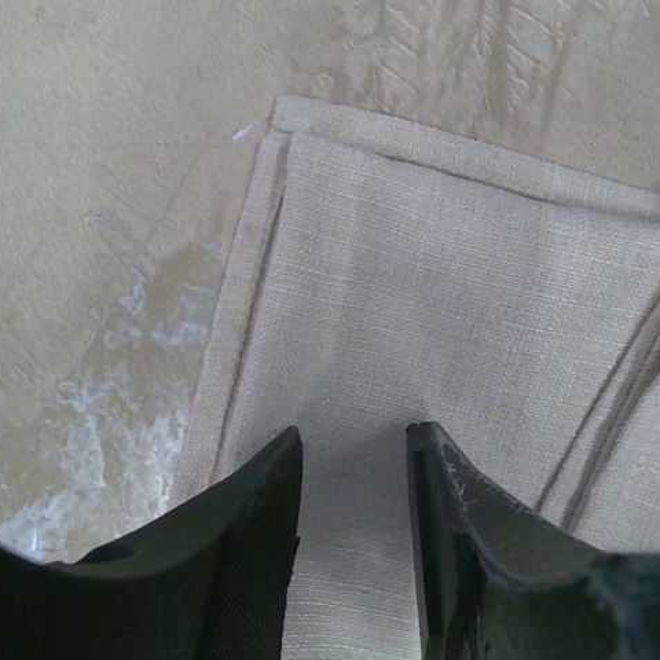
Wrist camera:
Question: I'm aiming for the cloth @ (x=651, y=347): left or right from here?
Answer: right

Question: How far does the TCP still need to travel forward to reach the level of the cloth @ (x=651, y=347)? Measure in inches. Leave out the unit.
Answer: 0.7

